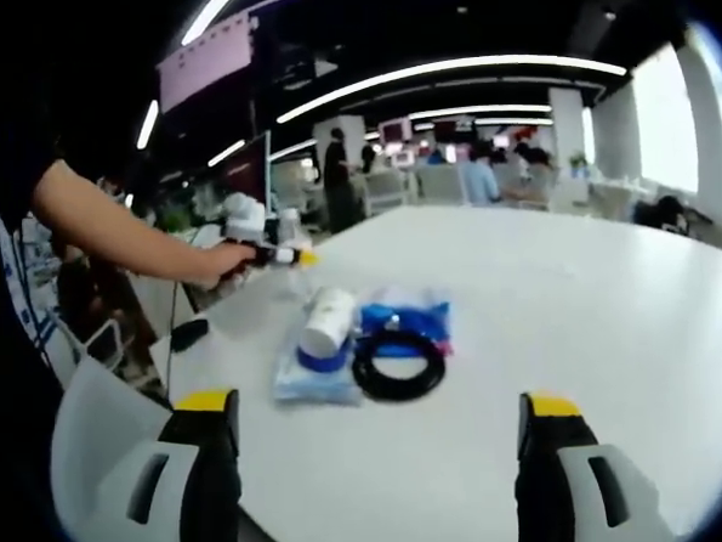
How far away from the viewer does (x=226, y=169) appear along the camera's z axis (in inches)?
32.47

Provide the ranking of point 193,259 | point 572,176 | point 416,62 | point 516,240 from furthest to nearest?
point 416,62
point 572,176
point 516,240
point 193,259

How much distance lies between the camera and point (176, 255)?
29.2 centimetres

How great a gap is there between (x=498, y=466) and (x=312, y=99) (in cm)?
517.1

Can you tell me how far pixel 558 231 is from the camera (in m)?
0.61

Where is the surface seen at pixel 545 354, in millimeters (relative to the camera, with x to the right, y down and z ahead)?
(229, 102, 248)

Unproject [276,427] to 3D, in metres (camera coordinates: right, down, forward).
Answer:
(-0.097, 0.171, 0.236)

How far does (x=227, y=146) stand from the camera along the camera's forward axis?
414.8cm

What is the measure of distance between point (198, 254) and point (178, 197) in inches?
204.19

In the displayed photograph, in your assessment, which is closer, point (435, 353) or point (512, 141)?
point (435, 353)

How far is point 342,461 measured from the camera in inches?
7.51

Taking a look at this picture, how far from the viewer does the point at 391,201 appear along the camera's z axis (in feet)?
9.62

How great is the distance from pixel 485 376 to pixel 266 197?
0.66 metres

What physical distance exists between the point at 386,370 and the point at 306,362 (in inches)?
4.13

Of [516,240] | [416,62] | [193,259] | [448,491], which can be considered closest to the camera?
[448,491]

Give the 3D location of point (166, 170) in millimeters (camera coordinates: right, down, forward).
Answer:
(-3832, -1995, 3699)

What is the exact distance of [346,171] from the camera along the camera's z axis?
129.61 inches

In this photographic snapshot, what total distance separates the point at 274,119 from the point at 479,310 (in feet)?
18.32

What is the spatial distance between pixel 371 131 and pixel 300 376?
5.70 meters

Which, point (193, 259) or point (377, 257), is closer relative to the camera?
point (193, 259)

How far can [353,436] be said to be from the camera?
21.6 centimetres

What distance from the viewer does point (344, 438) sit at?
216 mm

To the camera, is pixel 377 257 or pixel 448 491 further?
pixel 377 257
